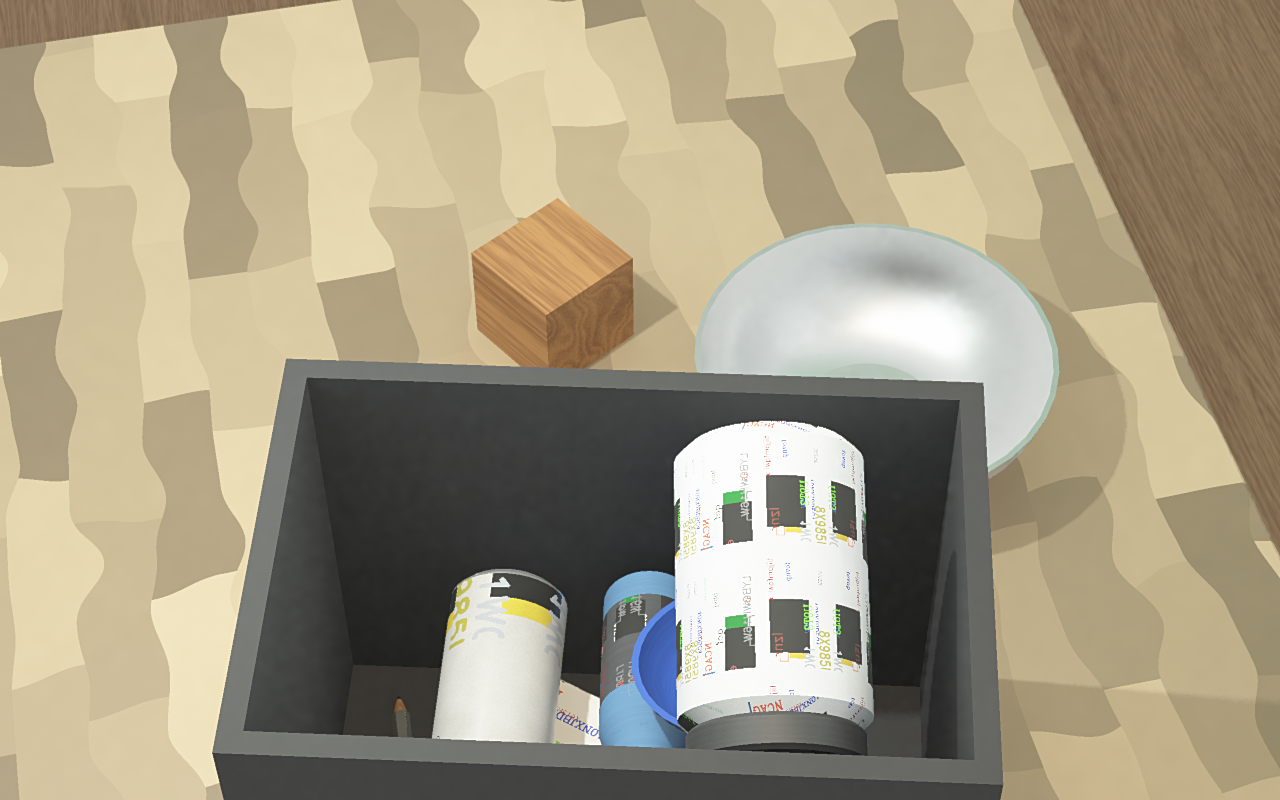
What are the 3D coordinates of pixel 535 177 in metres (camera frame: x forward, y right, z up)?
(1.475, -0.061, 0.130)

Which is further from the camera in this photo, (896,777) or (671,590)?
(671,590)

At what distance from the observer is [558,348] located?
4.428 ft

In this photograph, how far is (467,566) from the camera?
1.183 meters

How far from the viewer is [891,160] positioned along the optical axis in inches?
58.38

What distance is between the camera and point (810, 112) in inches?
59.43

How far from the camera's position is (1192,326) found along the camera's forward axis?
2.586 m

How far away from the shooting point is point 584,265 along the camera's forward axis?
1.345m

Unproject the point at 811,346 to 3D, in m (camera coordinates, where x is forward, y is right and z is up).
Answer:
(1.378, 0.093, 0.029)

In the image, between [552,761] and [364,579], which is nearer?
[552,761]

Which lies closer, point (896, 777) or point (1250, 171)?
point (896, 777)

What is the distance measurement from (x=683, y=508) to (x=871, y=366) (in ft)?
1.202

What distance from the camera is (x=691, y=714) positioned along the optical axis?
997 mm

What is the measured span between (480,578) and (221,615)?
20.3 centimetres

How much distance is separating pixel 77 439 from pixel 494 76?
1.162ft

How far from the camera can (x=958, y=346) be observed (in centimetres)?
136.9

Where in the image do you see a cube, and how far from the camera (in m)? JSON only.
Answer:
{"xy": [553, 290], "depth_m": 1.334}

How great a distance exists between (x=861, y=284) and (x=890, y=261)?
20 mm
